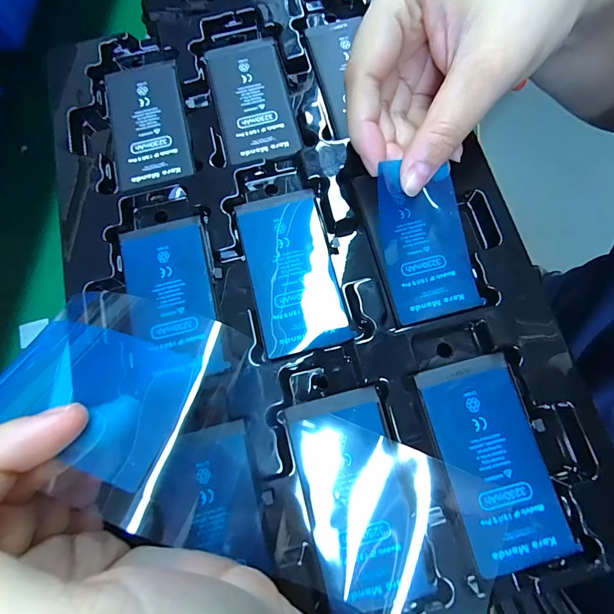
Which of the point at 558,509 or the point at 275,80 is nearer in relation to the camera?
the point at 558,509

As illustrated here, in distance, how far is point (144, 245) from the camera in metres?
0.198

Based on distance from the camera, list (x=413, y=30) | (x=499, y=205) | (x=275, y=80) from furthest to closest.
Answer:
(x=275, y=80) → (x=499, y=205) → (x=413, y=30)

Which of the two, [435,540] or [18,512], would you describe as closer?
[18,512]

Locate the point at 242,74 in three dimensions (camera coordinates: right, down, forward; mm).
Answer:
(-39, -140, 222)

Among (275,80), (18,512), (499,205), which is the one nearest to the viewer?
(18,512)

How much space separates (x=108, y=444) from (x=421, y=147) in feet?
0.552

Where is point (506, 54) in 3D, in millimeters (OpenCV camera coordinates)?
(78, -99, 142)

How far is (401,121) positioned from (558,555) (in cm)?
20.6

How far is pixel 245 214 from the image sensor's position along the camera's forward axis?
0.654 ft

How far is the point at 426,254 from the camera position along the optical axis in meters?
0.189

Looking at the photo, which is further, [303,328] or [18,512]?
[303,328]

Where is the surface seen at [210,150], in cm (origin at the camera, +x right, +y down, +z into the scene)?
(-5.3, -8.6, 20.4)

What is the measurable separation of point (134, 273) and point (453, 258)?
0.541 feet

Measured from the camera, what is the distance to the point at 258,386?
175 mm

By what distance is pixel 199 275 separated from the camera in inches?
7.57

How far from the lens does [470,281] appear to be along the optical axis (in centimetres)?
18.4

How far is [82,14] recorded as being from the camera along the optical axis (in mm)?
783

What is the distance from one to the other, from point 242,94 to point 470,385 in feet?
0.668

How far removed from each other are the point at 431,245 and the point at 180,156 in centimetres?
14.7

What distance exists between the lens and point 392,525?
0.159 m

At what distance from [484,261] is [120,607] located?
18.5cm

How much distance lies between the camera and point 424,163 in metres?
0.168
